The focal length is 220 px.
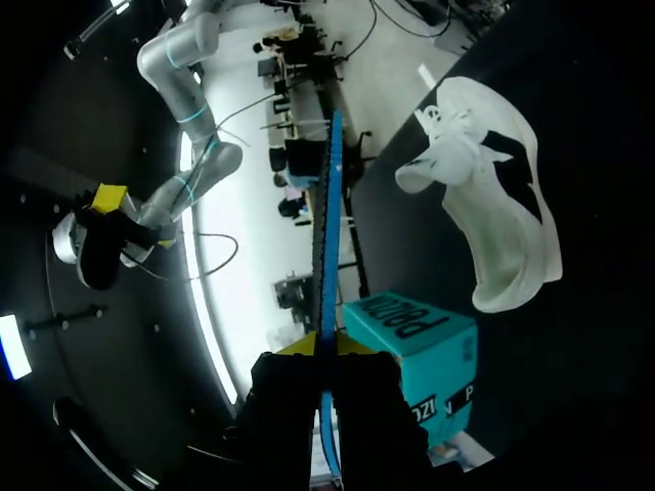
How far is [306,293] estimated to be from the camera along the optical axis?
2.736 m

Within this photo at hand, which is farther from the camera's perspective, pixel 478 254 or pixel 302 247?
pixel 302 247

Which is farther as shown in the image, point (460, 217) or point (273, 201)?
point (273, 201)

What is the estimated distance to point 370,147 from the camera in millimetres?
2194

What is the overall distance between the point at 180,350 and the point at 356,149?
12.228ft

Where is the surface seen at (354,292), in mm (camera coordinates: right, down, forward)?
(414, 634, 3286)

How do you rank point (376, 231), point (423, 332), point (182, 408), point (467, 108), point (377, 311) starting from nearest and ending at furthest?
point (467, 108) < point (423, 332) < point (377, 311) < point (376, 231) < point (182, 408)

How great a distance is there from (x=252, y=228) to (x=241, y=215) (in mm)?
278

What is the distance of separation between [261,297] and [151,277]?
1755mm

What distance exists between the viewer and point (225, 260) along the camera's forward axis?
2.997 metres

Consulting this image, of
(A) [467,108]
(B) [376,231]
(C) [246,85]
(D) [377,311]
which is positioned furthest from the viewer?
(C) [246,85]

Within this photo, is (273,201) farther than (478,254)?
Yes

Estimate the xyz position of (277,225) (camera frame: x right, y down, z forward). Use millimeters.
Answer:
(-736, -376, 3115)

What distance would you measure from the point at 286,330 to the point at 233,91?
433.5cm

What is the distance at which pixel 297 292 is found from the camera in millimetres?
2719

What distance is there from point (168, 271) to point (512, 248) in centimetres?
348.8

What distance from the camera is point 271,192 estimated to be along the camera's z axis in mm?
3113

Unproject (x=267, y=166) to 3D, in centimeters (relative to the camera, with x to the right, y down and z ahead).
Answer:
(-94.1, -132.7, 310.9)

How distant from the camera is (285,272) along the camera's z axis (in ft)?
10.188

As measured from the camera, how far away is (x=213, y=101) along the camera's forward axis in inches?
116.46

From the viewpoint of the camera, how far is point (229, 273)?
3000mm

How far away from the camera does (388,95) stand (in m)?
1.539

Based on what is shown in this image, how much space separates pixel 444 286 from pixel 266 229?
296.3 centimetres
